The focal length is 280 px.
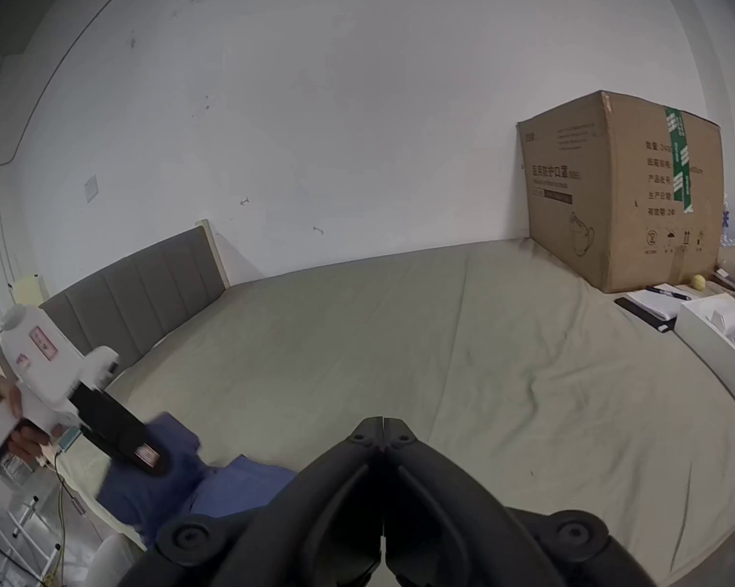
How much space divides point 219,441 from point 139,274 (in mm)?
839

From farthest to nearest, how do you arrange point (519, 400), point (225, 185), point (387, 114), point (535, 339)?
1. point (225, 185)
2. point (387, 114)
3. point (535, 339)
4. point (519, 400)

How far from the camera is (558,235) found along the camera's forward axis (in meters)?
0.780

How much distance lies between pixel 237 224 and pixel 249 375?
37.85 inches

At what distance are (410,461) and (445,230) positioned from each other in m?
1.154

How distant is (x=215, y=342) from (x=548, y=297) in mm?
918

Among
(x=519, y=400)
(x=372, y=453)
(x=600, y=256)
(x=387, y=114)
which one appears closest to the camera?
(x=372, y=453)

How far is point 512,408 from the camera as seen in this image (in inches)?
13.12

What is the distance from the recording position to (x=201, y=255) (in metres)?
1.209

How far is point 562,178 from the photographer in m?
0.668

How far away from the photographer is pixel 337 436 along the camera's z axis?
0.364 meters

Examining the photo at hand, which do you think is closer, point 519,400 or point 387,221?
point 519,400

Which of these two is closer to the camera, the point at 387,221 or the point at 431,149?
the point at 431,149

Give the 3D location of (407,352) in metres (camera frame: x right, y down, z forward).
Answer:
(0.076, 0.112, 0.514)

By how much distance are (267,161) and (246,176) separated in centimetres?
13.2

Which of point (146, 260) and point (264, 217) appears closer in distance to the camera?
point (146, 260)

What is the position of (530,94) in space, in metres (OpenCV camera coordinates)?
(0.657, -0.834, 0.823)

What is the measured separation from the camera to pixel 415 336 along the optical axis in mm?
564

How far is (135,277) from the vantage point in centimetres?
82.1

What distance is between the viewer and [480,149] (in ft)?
3.193

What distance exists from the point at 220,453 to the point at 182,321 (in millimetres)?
892

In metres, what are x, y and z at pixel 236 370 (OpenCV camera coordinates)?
(-0.305, 0.175, 0.586)

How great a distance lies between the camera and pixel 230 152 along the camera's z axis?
1.120 m
